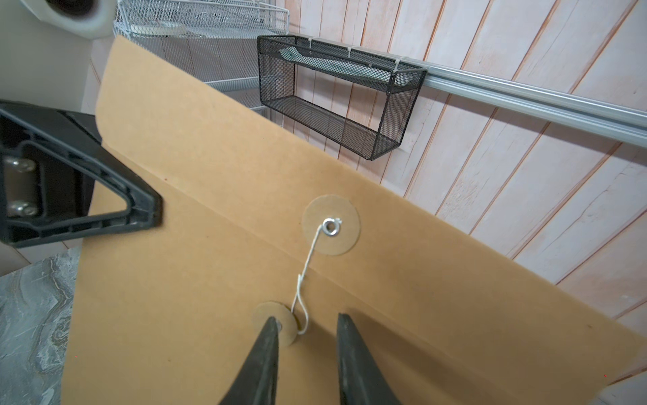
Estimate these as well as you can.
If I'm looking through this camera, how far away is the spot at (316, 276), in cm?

10.1 centimeters.

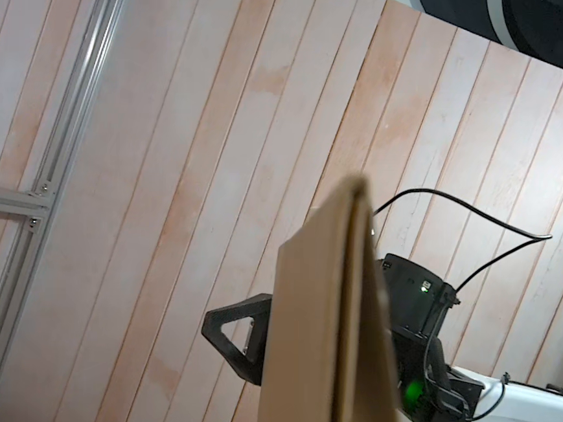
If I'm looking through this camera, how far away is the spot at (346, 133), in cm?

82.3 centimeters.

